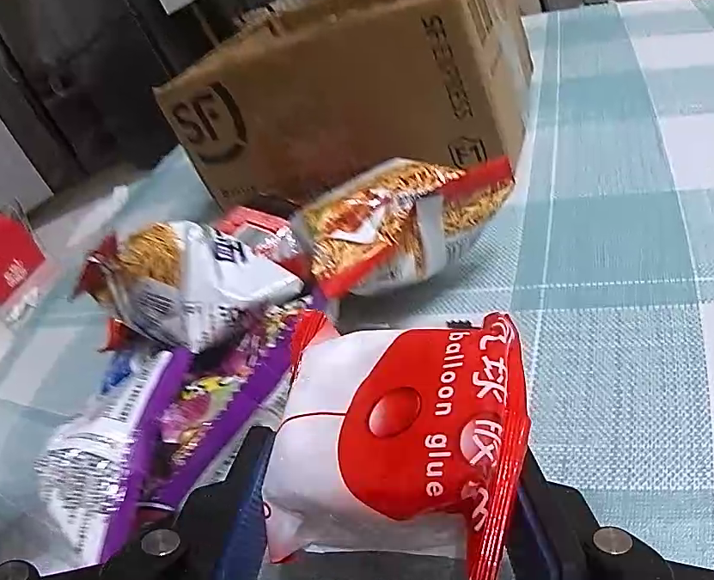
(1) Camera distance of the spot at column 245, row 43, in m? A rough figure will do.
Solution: 0.41 m
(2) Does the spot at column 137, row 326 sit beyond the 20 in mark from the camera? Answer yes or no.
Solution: no
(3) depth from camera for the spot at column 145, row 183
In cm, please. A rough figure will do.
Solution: 61 cm
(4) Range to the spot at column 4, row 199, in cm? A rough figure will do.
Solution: 312 cm
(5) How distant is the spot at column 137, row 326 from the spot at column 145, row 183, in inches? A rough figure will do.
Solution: 17 in
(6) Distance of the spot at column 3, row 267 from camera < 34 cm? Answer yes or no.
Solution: no
